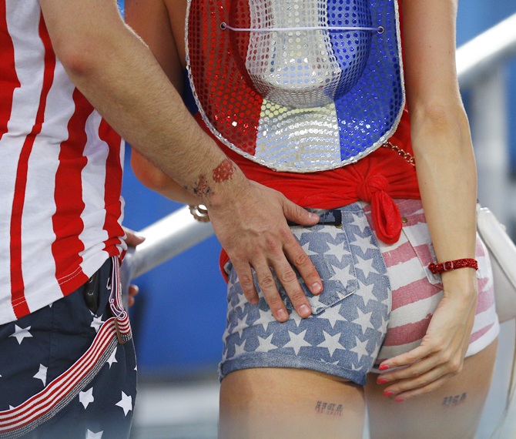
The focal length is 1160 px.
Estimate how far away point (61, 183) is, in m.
1.540
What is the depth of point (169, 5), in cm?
175.4
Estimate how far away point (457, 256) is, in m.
1.626
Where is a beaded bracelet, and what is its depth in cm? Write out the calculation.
Location: (453, 265)
Edges: (428, 268), (477, 262)
Apparent size = √((477 − 428)² + (268 − 262)²) = 49 px
Real size ≈ 6.9 cm
Distance from the camera = focal length × real size / apparent size = 1160 × 6.9 / 49 = 163.3 cm
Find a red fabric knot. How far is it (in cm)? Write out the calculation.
Location: (381, 207)
Edges: (369, 175), (395, 242)
Apparent size = √((395 − 369)² + (242 − 175)²) = 72 px
Real size ≈ 10.0 cm
Distance from the camera = focal length × real size / apparent size = 1160 × 10.0 / 72 = 161.1 cm
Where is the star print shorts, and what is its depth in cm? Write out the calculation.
Location: (353, 301)
Edges: (224, 343), (487, 257)
Apparent size = √((487 − 224)² + (343 − 257)²) = 277 px
Real size ≈ 38.6 cm
Distance from the camera = focal length × real size / apparent size = 1160 × 38.6 / 277 = 161.6 cm
